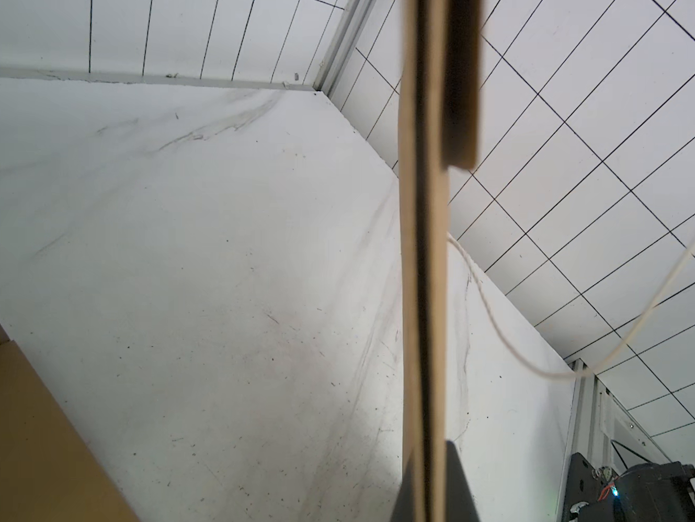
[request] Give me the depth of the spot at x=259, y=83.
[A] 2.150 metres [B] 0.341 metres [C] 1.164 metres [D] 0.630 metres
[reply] D
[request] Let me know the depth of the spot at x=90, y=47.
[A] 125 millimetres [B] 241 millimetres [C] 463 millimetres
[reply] C
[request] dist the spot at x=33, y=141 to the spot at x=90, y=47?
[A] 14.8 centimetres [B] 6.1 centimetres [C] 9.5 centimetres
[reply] A
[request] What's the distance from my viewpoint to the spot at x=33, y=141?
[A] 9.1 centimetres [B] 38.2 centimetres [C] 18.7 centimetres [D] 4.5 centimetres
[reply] B
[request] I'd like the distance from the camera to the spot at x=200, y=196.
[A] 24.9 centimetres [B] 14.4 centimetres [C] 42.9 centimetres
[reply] C
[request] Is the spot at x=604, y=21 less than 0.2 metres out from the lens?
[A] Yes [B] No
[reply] B
